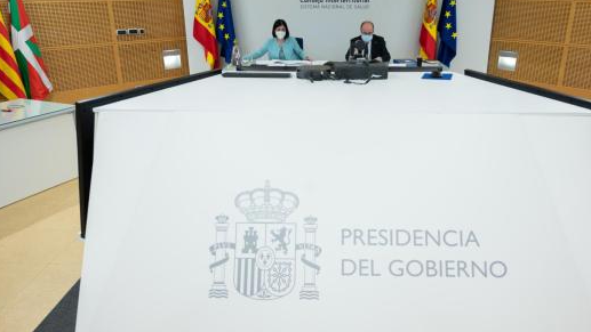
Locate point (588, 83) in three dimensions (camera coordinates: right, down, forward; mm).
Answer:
(3886, -1094, 5376)

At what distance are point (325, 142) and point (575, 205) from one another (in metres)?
0.62

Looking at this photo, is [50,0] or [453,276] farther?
[50,0]

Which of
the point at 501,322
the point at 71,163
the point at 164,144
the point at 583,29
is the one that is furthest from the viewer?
the point at 583,29

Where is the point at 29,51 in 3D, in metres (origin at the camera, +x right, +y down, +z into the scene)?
(-3.18, -1.37, 5.23)

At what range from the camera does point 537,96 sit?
1.25 metres

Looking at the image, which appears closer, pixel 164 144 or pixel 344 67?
pixel 164 144

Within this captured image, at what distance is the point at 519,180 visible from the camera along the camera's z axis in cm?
99

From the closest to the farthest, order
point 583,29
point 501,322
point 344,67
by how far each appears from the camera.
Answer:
point 501,322, point 344,67, point 583,29

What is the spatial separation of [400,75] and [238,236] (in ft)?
3.87

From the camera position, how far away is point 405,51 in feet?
19.5

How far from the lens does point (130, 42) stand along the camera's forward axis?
20.0 ft

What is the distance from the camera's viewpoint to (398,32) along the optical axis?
5.86 metres

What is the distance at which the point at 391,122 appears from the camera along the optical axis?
107 cm

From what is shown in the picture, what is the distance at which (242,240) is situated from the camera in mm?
1007

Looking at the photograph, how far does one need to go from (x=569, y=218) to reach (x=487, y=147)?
0.25 meters

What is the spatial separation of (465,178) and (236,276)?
1.96ft

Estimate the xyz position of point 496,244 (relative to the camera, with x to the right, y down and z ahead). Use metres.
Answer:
(0.47, 0.18, 0.95)

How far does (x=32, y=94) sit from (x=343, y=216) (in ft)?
18.3

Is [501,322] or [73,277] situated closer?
[501,322]

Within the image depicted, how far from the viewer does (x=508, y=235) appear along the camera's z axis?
957 mm

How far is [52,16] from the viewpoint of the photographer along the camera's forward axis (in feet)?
18.3

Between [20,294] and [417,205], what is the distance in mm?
2435
